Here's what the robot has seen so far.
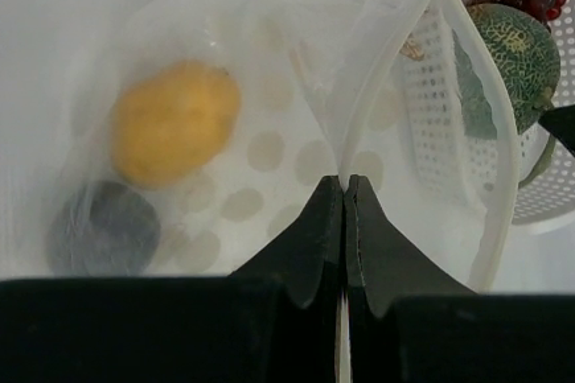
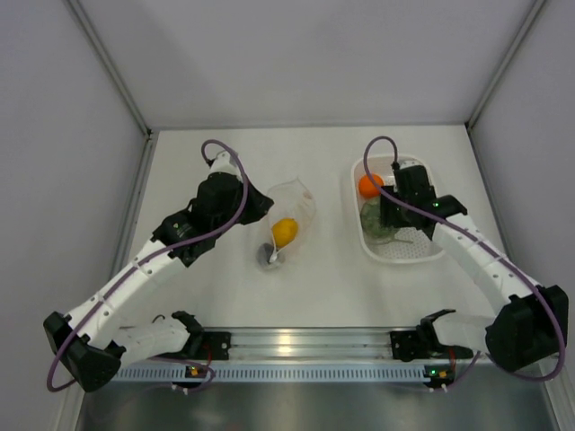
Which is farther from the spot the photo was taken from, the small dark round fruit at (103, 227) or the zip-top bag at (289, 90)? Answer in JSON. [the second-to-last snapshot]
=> {"estimate": "zip-top bag"}
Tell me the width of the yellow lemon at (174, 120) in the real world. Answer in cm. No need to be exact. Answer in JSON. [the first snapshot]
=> {"estimate_cm": 7}
